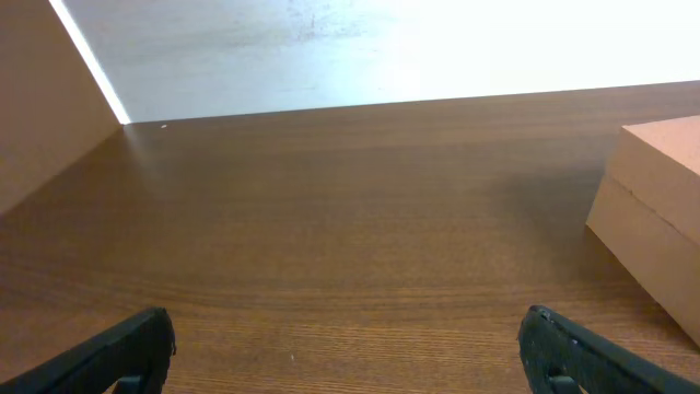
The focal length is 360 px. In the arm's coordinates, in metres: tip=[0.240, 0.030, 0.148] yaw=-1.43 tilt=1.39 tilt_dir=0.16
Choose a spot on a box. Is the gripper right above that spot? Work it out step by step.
Box: pixel (656, 208)
Going straight down, the gripper lands: below the picture
Gap right in the picture ≈ 0.198 m
Gap up in the picture ≈ 0.131 m
Picture right, in the arm's axes = (cos(yaw), sin(yaw)) = (cos(-1.43), sin(-1.43)) = (0.140, -0.990)
Picture up, in the arm's axes = (-sin(yaw), cos(yaw)) = (0.990, 0.140)
Move = gap right × picture right + gap up × picture up = 0.198 × (0.140, -0.990) + 0.131 × (0.990, 0.140) = (0.157, -0.178) m
Target = tip + move = (0.240, 0.030) + (0.157, -0.178) = (0.397, -0.148) m
Distance to move = √(0.157² + (-0.178)²) = 0.237 m
Lined up (within 0.02 m)? 0.237 ≥ 0.02, so no
